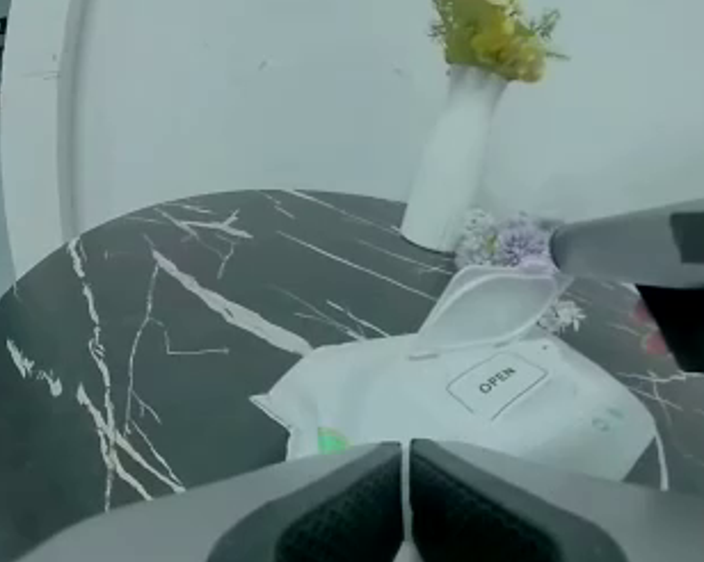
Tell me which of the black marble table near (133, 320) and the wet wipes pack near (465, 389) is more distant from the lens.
the black marble table
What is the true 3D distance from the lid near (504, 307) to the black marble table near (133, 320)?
approx. 0.227 metres
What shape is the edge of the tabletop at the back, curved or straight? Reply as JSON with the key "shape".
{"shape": "curved"}
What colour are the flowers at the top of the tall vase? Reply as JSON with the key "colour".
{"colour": "yellow"}
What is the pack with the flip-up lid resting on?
the dark marble-patterned table
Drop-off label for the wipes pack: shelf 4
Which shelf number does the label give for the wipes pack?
shelf 4
